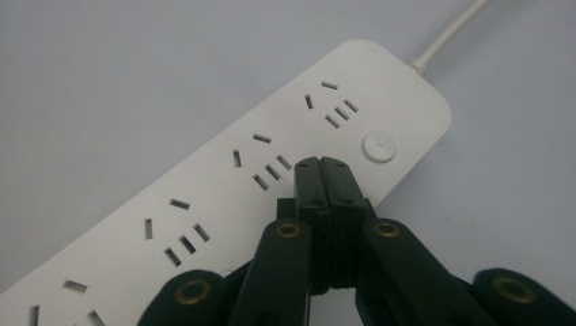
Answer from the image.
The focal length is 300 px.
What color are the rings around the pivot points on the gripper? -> Brass or gold
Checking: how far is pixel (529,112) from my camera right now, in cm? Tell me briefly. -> Close to 18.1 cm.
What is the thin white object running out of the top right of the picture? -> It is a white power cord.
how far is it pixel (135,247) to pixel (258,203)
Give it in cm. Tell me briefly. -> approx 4.7 cm
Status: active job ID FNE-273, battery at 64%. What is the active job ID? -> FNE-273
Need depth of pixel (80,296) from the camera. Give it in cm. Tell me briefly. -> The camera is 9.9 cm from pixel (80,296).
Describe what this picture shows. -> A black robot gripper is positioned over a white power strip lying on a plain, pale grey surface.
